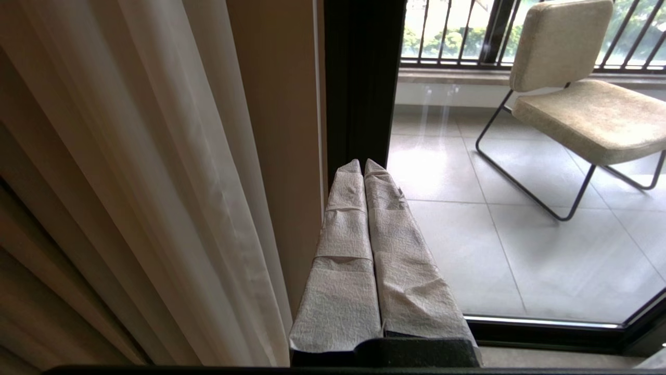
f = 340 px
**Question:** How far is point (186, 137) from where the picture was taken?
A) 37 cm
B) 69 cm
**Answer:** A

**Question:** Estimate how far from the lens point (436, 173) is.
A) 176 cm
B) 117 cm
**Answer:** A

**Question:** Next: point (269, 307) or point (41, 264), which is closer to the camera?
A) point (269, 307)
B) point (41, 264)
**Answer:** B

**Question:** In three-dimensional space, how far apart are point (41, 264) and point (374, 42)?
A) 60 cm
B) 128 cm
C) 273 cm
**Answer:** A

